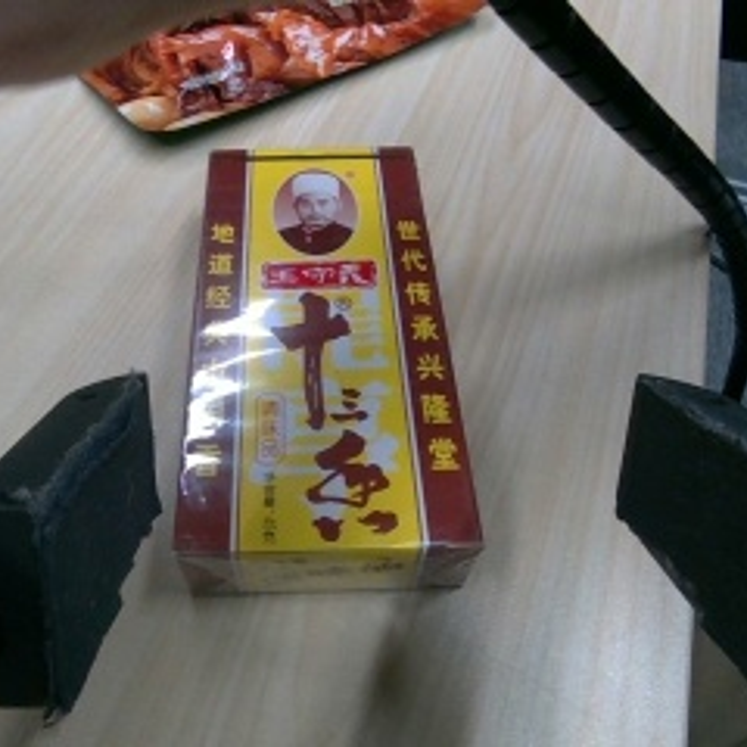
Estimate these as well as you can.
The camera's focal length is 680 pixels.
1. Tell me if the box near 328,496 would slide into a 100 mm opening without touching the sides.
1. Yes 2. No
1. Yes
